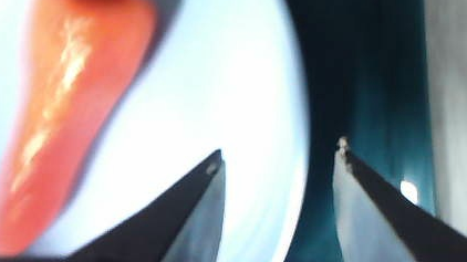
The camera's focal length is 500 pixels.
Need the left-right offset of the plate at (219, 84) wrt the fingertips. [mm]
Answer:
Approximately 24mm left.
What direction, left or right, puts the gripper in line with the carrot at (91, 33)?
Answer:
From what I can see, left.
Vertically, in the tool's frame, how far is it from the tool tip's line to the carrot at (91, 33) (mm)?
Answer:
Nudge it 22mm up.
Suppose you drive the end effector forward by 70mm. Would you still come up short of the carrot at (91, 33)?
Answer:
nope
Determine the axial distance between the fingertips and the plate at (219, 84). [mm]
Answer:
Something like 66mm.
